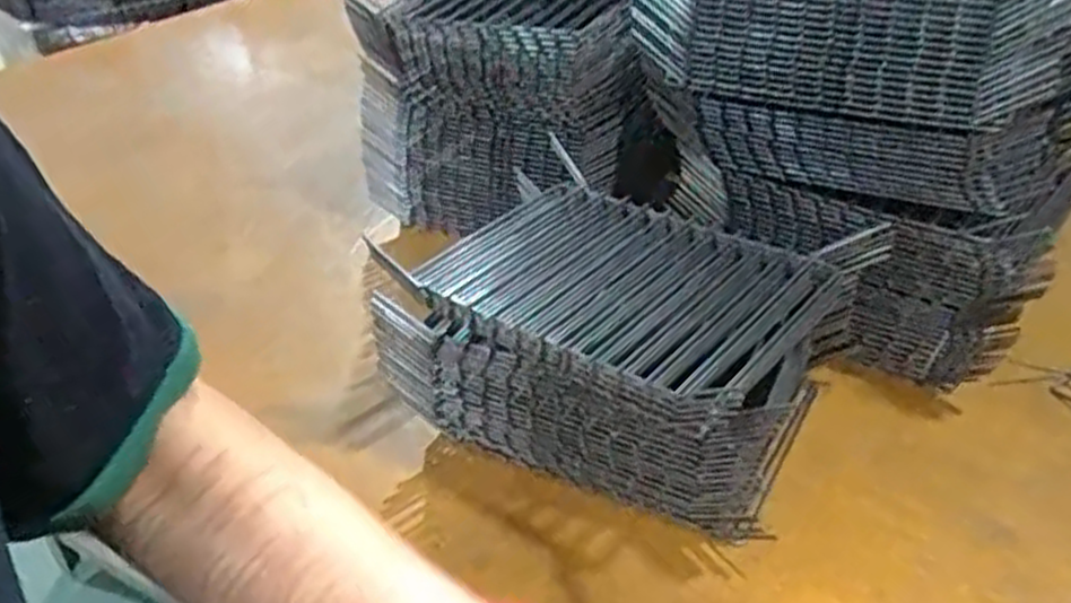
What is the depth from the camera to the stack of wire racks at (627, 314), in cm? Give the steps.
Opposite edges: (362, 237), (809, 408)
Physical size across the view ≈ 35.7 cm
Size in pixels = √((809 − 362)² + (408 − 237)²) = 479 px
Focal length ≈ 890 px
Depth = focal length × physical size / size in pixels = 890 × 35.7 / 479 = 66.3 cm
